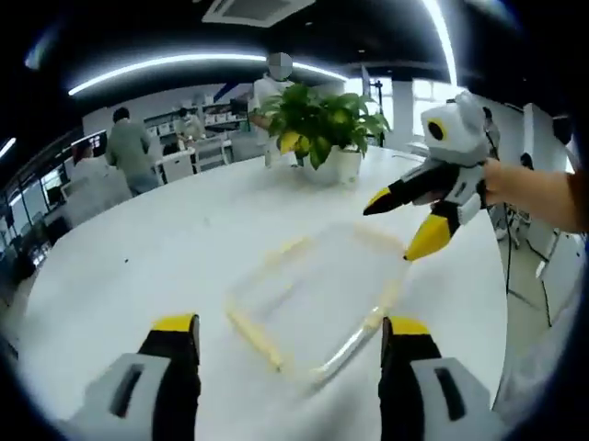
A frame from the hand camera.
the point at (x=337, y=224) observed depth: 14.8 inches
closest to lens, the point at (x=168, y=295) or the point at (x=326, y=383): The point at (x=326, y=383)
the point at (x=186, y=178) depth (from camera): 32.6 inches
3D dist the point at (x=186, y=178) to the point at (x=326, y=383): 37.8 inches
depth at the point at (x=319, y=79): 186.7 inches
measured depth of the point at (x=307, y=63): 145.7 inches
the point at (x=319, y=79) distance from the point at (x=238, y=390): 264.9 inches
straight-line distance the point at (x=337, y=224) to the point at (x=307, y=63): 213.1 inches
